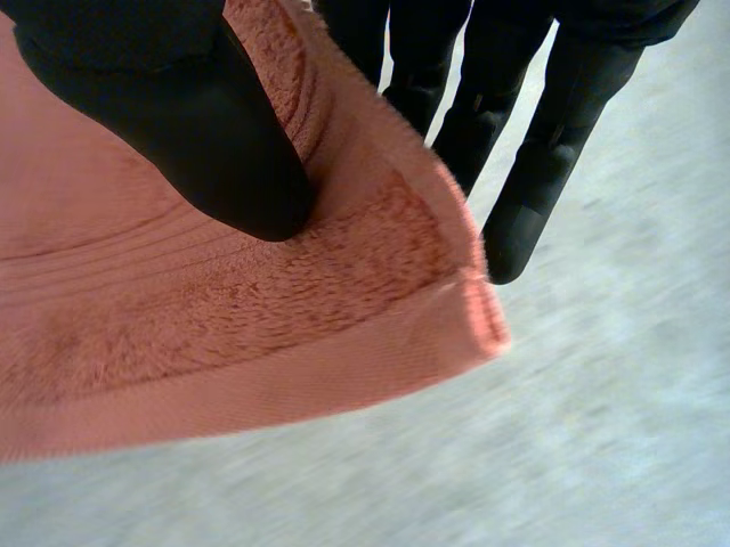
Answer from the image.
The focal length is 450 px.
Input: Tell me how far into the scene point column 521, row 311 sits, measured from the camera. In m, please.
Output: 0.632 m
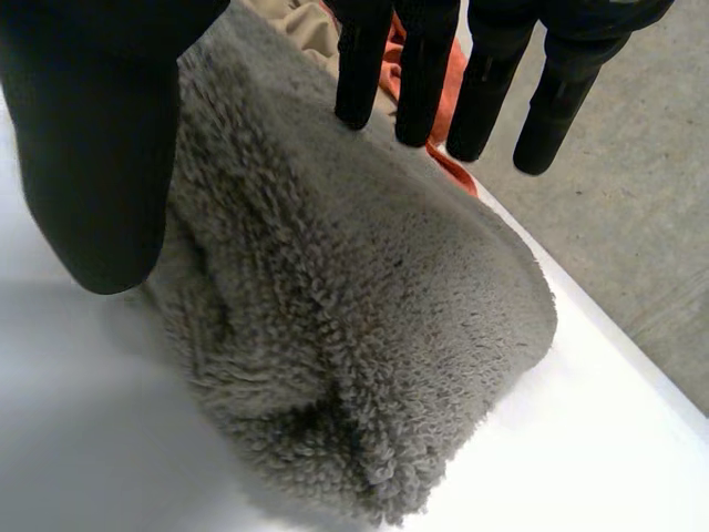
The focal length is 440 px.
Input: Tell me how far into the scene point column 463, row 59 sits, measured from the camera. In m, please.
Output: 0.532 m
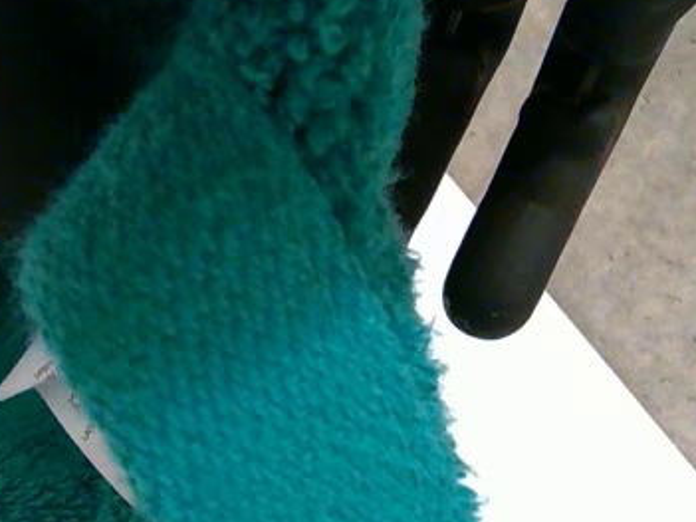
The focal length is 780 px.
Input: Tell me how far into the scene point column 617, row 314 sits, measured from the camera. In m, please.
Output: 0.655 m
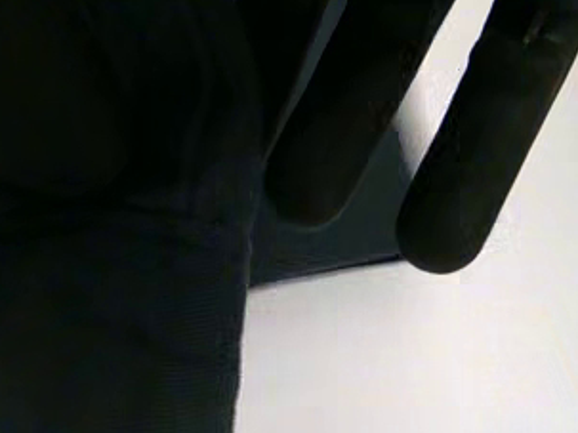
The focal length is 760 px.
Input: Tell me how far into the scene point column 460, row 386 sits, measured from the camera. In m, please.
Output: 0.357 m
